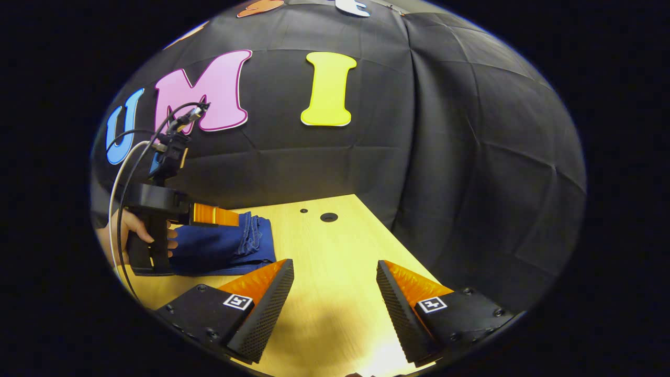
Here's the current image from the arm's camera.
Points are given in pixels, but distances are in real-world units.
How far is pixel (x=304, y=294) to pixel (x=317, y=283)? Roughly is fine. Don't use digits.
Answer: four centimetres
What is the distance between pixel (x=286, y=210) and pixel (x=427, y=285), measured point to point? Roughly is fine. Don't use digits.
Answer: fifty-three centimetres
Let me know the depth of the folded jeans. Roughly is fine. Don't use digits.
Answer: twenty-eight centimetres
